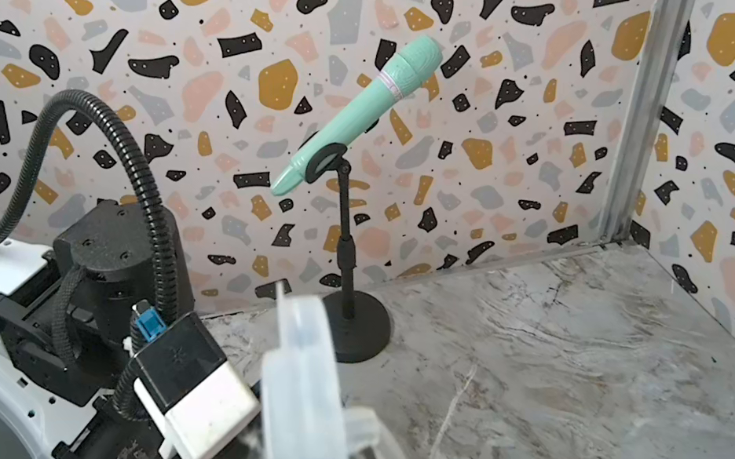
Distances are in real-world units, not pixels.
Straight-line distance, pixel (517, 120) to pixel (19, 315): 27.2 in.
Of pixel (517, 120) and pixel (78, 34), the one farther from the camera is pixel (517, 120).
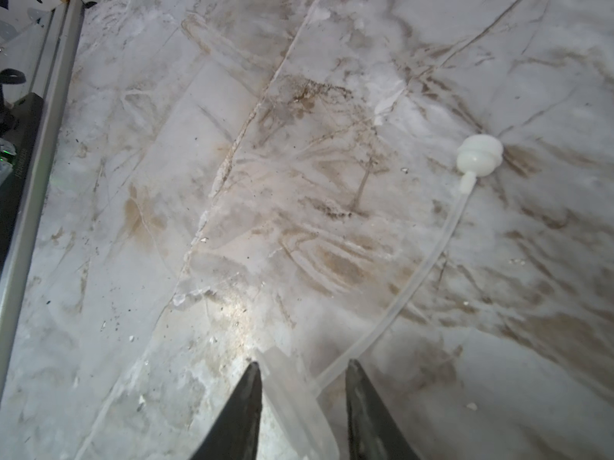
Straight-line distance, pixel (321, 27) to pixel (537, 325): 8.8 in.
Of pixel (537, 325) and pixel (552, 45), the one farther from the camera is pixel (552, 45).
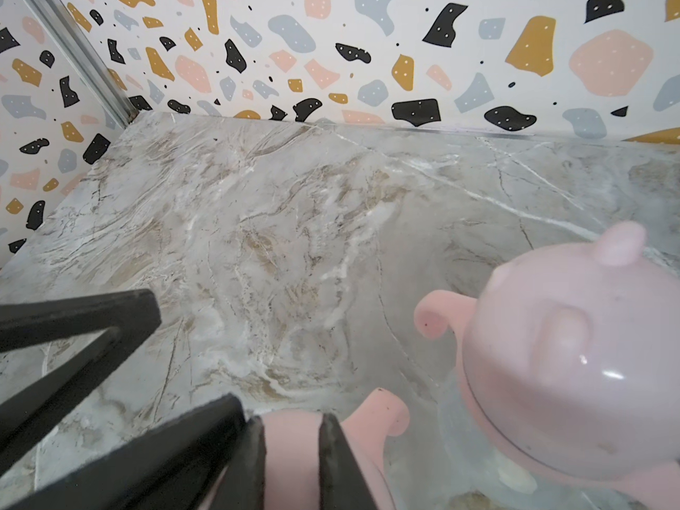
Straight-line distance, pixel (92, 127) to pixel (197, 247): 15.5 in.
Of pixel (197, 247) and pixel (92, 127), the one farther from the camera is pixel (92, 127).
